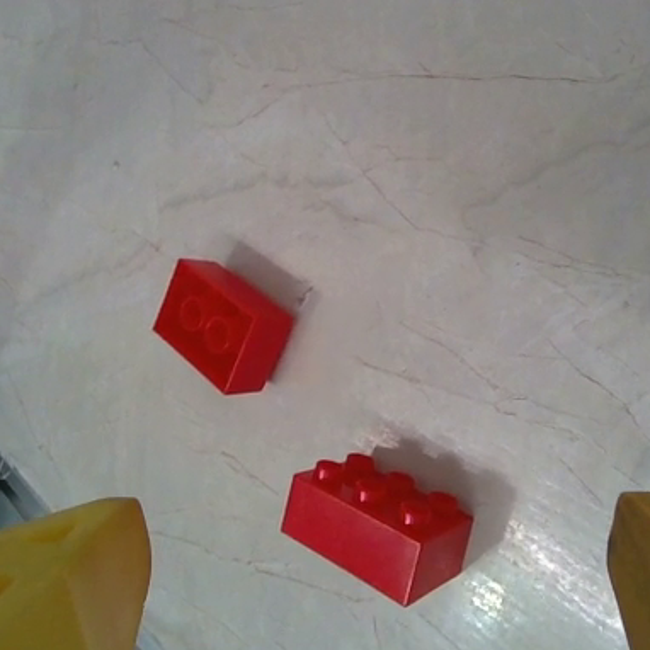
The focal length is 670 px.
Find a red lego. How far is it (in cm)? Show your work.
Pixel: (399, 538)
Edges: (300, 473), (460, 571)
Apparent size = sqrt((460 - 300)^2 + (571 - 473)^2) = 188 px
Real size: about 5.6 cm
Depth = focal length * real size / apparent size = 670 * 5.6 / 188 = 20.0 cm
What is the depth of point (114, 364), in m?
0.31
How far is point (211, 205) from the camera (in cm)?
28.1
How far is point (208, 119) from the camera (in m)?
0.28
